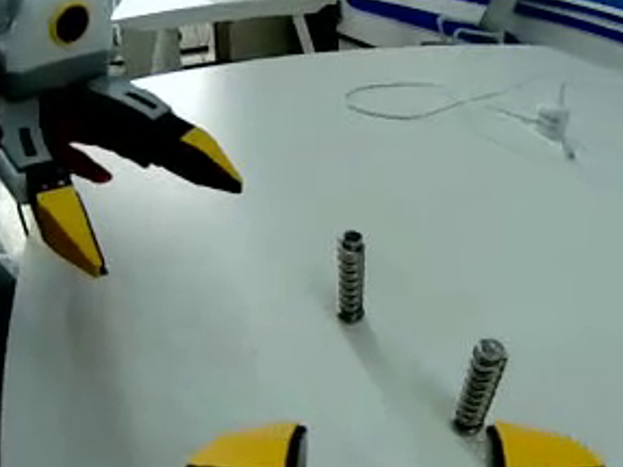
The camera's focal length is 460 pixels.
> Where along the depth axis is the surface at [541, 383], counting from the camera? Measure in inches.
roughly 8.6 in
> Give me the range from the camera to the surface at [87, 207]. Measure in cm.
roughly 39.7 cm
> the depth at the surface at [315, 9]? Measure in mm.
roughly 2172 mm
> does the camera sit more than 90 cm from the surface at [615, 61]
yes
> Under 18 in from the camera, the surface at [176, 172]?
yes
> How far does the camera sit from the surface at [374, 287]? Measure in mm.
roughly 296 mm
